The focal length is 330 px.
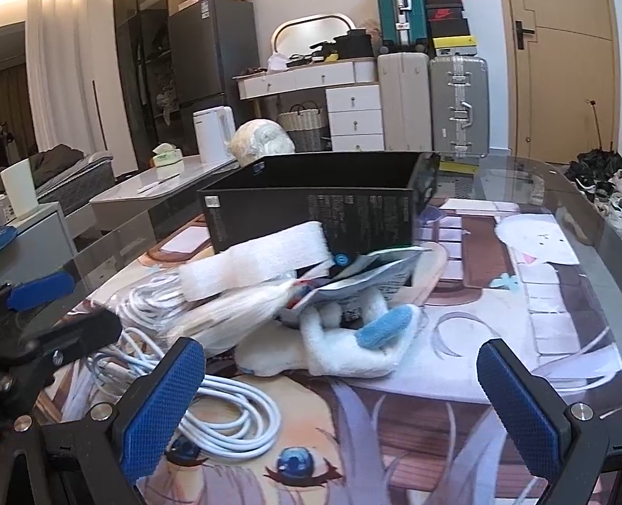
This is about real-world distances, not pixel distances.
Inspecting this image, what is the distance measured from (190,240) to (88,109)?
3627 millimetres

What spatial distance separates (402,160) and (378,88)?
5.811ft

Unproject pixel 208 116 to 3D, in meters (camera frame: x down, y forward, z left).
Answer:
(-0.543, 1.211, 0.424)

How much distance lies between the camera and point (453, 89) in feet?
5.202

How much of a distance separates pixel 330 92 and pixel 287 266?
6.622 feet

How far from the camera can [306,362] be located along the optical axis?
170mm

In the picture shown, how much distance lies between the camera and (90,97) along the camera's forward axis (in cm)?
264.4

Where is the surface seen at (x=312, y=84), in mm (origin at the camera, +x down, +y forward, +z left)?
(-1074, 1916, 12)

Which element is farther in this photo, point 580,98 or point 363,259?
point 580,98

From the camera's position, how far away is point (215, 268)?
0.193 metres

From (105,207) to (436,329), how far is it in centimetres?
136.7

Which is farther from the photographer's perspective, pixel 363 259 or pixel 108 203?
pixel 108 203

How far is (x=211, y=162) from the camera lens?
4.292 feet

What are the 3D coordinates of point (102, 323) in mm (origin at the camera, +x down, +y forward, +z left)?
(32, 129, 98)

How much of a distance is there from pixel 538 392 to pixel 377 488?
8.1 centimetres

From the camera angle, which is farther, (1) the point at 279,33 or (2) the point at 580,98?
(1) the point at 279,33

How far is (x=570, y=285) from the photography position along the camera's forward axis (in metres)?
0.196

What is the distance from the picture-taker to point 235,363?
0.182 metres

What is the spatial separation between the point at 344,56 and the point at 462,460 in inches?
84.70

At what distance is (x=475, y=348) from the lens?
169 mm

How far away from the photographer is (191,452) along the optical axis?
135mm

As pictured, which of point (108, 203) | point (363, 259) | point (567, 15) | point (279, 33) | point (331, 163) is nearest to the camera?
point (363, 259)

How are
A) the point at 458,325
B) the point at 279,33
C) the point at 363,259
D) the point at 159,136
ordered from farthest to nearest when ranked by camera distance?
1. the point at 159,136
2. the point at 279,33
3. the point at 458,325
4. the point at 363,259
